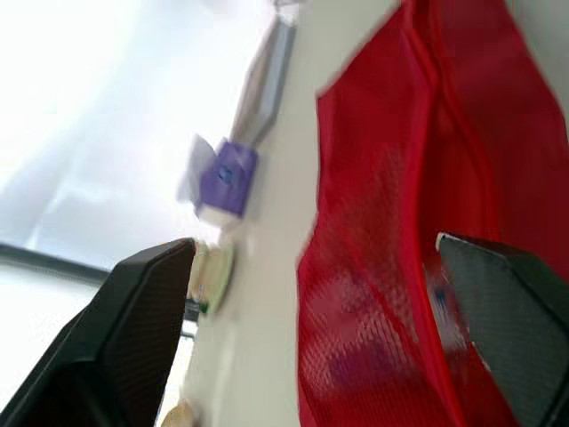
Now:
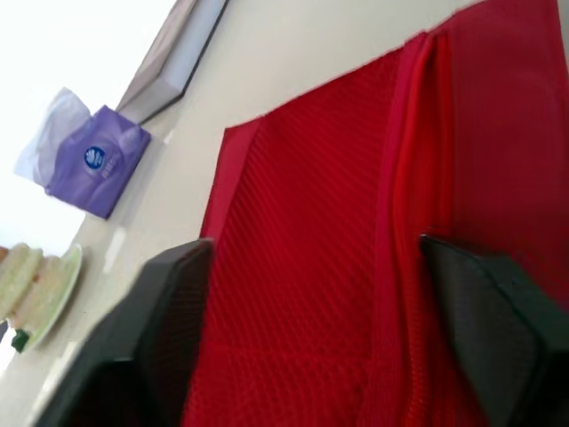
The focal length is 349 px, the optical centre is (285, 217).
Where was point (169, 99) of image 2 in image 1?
[263, 123]
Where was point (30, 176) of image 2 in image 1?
[186, 195]
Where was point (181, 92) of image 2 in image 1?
[272, 117]
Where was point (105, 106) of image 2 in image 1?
[224, 140]
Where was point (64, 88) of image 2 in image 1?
[197, 136]
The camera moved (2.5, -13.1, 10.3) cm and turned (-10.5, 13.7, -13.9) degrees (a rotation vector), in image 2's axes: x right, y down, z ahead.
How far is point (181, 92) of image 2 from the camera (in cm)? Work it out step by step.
In image 1: (272, 117)
Lens distortion: small
Corrected for the turn = (272, 117) rotated by (10.5, -13.7, 13.9) degrees = (218, 28)
Shift in y = 28 - 92 = -64 px
Pixels from centre = 28 - 217 = -189 px
Depth = (focal length * move down - pixels from centre * move ahead) / shift = (349 * (-13.1) - (-189) * 10.3) / (-64) = (-4571.9 - (-1946.7)) / (-64) = -2625.2 / (-64) = 41.0 cm
